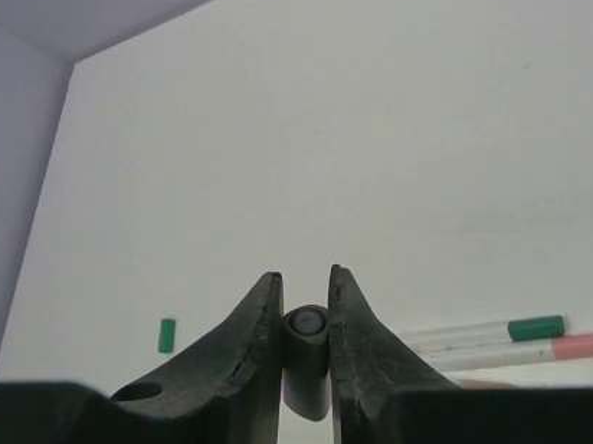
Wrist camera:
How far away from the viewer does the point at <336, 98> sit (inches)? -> 19.4 inches.
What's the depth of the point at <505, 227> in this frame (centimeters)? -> 36.1 centimeters.
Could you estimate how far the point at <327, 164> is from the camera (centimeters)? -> 47.4 centimeters.
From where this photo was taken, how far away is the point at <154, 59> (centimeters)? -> 70.5 centimeters.
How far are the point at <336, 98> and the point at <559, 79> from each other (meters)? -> 0.189 meters.
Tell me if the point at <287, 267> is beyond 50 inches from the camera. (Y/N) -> N.
